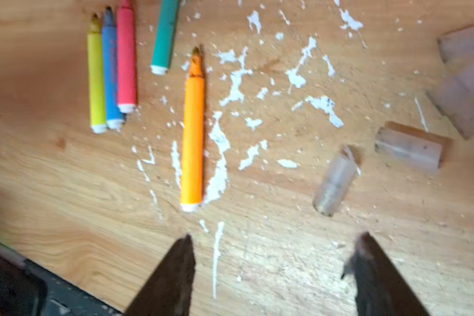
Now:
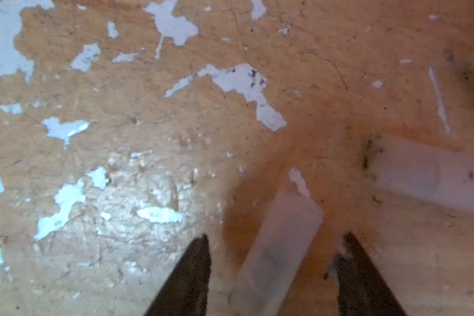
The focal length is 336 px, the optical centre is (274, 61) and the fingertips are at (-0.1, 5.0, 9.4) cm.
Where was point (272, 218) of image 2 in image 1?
[333, 165]
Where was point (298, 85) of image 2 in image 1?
[348, 105]
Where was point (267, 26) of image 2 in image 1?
[334, 79]
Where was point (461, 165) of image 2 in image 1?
[422, 143]
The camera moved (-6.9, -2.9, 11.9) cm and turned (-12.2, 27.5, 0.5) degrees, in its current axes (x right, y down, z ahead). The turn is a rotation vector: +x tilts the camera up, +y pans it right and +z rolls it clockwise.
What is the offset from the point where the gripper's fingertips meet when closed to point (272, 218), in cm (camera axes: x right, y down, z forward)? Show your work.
Match in image 1: (333, 165)
Lens distortion: small
Without the rotation = (333, 165) rotated by (12.2, -27.5, -0.5) degrees = (169, 91)
Shift in y = 91 - 218 = -127 px
Pixels from centre = 91 - 61 = 30 px
Depth = (focal length * move down - pixels from centre * move ahead) / shift = (336 * (-2.9) - 30 * 11.9) / (-127) = (-974.4 - 357) / (-127) = -1331.4 / (-127) = 10.5 cm
Right of the camera ~ -0.1 cm
Down from the camera ~ 4.6 cm
Offset = (right, down, depth) - fingertips = (-0.1, 4.6, 10.5) - (-0.1, 5.0, 9.4) = (0.0, -0.4, 1.1) cm
Between the fingers? maybe
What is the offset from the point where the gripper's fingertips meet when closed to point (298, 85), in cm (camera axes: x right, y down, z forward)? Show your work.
Match in image 1: (348, 105)
Lens distortion: small
Without the rotation = (348, 105) rotated by (12.2, -27.5, -0.5) degrees = (183, 32)
Shift in x = 183 - 298 = -115 px
Pixels from centre = 183 - 274 = -91 px
Depth = (focal length * move right - pixels from centre * move ahead) / shift = (336 * (-6.9) - (-91) * 11.9) / (-115) = (-2318.4 - (-1082.9)) / (-115) = -1235.5 / (-115) = 10.7 cm
Right of the camera = (x - centre x) * depth / focal length = (298 - 274) * 10.7 / 336 = 0.8 cm
Down from the camera = (y - centre y) * depth / focal length = (85 - 61) * 10.7 / 336 = 0.8 cm
Offset = (right, down, depth) - fingertips = (0.8, 0.8, 10.7) - (-0.1, 5.0, 9.4) = (0.9, -4.2, 1.3) cm
Between the fingers? no
